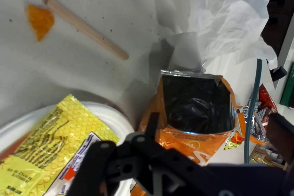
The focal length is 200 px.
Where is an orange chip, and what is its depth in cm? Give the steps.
Location: (40, 22)
Edges: (30, 24), (52, 14)
Span in pixels = √((52 - 30)² + (24 - 14)²) = 24 px
Actual span ≈ 1.6 cm
Depth = focal length × actual span / span in pixels = 200 × 1.6 / 24 = 13.3 cm
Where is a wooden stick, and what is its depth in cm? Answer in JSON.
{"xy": [89, 29], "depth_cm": 15.8}
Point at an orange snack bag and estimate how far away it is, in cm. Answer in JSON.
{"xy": [195, 103], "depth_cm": 18.8}
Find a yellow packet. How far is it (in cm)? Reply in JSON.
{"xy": [51, 147], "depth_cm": 14.3}
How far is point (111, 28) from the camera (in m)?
0.173
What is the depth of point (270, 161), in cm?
82.9
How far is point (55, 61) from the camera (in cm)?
14.4
